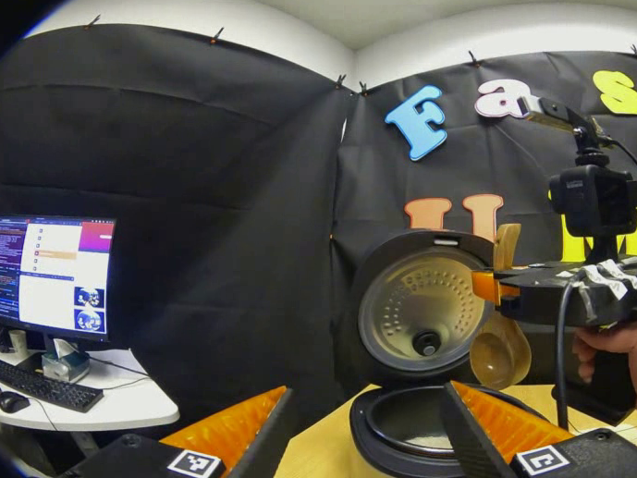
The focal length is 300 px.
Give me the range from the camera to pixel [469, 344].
Approx. 34.3 cm.
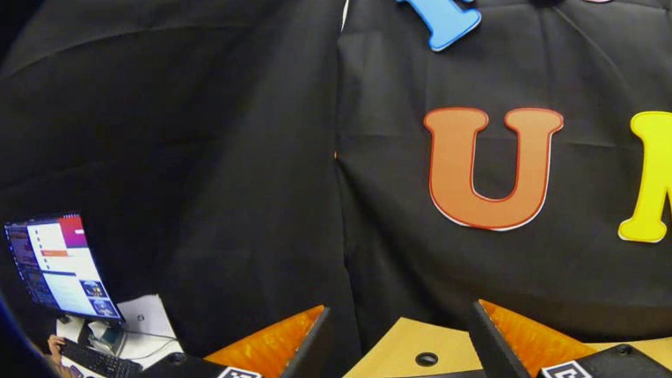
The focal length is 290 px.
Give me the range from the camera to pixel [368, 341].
Approx. 84.4 cm.
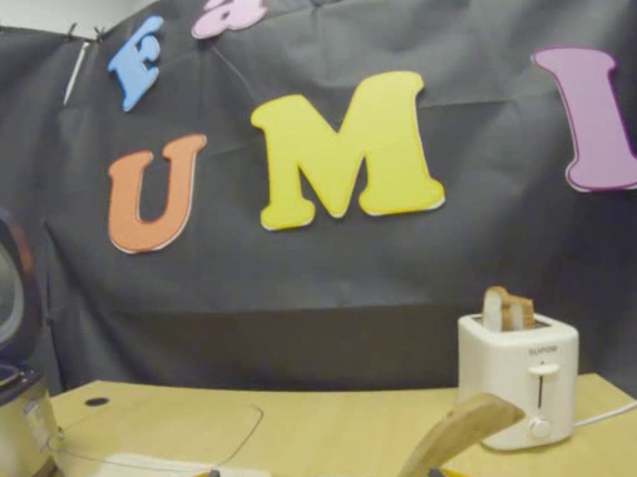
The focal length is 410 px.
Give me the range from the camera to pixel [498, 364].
Approx. 41.7 cm.
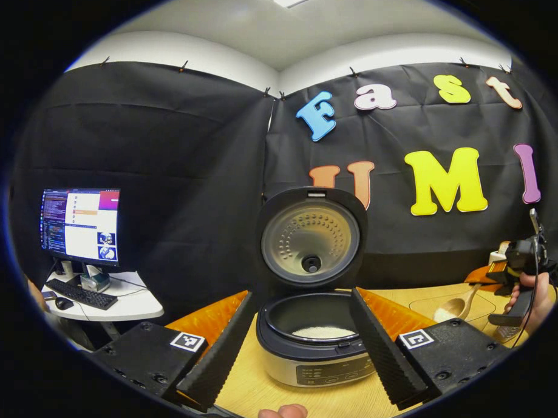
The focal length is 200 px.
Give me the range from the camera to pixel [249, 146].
Approx. 101.1 cm.
